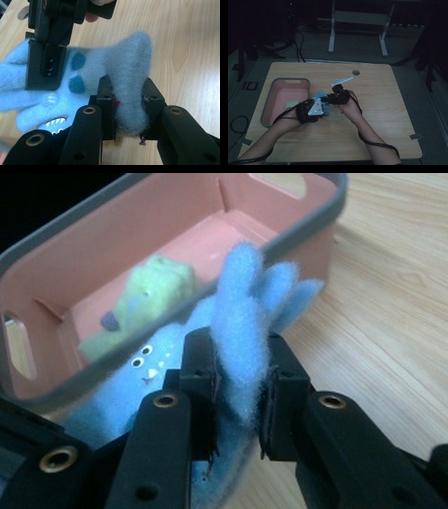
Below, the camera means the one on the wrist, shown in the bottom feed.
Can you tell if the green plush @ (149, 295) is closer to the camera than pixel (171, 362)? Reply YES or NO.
NO

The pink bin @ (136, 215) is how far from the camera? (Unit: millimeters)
313 millimeters

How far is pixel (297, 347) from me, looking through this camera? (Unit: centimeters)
24.4 centimeters

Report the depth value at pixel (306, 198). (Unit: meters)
0.249 meters

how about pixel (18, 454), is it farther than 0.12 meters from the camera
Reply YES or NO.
NO

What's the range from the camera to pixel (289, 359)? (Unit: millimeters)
86 millimeters

